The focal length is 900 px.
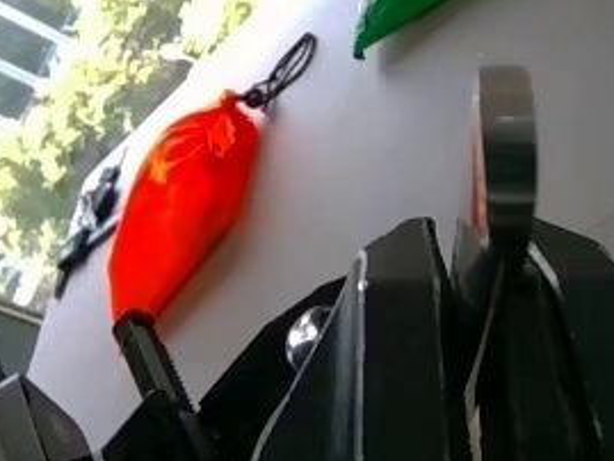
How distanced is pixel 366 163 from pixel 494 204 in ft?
1.559

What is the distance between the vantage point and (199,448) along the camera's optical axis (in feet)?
0.931

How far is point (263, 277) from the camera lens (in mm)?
598

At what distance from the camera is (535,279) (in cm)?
7.8

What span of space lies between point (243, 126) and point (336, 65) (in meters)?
0.095

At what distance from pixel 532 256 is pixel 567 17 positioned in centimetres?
38.3

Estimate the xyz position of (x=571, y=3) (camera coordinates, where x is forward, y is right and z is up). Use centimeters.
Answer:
(43.2, 13.3, 11.3)

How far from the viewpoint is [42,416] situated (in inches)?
10.52

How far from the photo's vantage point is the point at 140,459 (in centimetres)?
28.7

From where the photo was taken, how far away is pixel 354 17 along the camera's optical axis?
0.636 metres

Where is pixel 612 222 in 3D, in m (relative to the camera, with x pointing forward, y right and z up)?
(0.350, 0.124, 0.003)

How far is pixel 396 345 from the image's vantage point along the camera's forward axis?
0.229ft

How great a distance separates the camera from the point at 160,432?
11.33 inches

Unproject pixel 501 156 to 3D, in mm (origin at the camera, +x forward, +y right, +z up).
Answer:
(69, 15, 6)

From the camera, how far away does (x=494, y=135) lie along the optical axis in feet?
0.228
